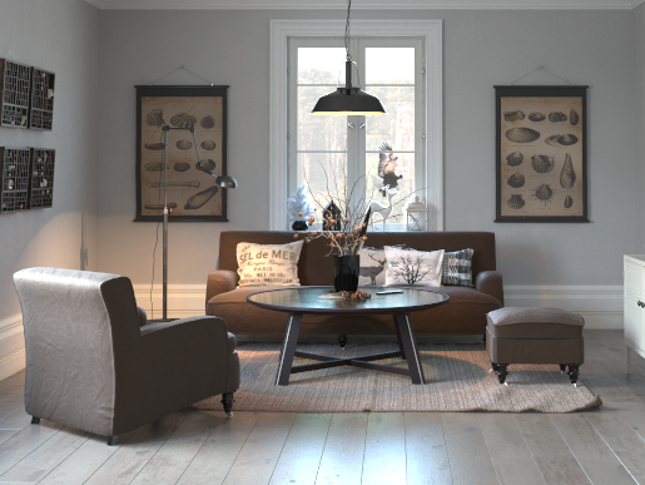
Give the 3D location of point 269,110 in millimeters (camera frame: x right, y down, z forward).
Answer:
(-435, -1094, 9222)

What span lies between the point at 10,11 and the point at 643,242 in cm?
508

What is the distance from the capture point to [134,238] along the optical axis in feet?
30.7

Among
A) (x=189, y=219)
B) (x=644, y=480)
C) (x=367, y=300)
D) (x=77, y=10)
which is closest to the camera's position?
(x=644, y=480)

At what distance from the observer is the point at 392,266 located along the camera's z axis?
832 centimetres

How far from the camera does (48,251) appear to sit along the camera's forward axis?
805 centimetres

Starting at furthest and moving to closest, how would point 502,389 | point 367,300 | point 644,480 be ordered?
point 367,300 > point 502,389 > point 644,480

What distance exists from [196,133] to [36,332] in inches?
148

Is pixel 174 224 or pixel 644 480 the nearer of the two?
pixel 644 480

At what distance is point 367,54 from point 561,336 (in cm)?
352

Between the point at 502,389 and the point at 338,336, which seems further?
the point at 338,336

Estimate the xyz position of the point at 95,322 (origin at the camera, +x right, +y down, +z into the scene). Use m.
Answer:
(-1.08, 0.38, 5.36)

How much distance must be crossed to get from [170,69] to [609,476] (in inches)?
225

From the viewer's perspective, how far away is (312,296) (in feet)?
23.6

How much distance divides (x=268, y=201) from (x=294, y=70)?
1107mm

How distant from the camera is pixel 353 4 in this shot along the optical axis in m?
9.09

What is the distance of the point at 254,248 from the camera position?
28.0 ft

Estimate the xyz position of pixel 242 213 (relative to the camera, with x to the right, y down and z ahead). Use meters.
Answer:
(-0.67, -0.24, 9.29)

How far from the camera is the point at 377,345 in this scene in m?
8.21

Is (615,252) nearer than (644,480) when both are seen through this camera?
No

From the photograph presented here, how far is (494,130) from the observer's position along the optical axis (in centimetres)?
911

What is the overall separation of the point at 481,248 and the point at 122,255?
3.02 metres

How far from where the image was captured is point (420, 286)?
831cm
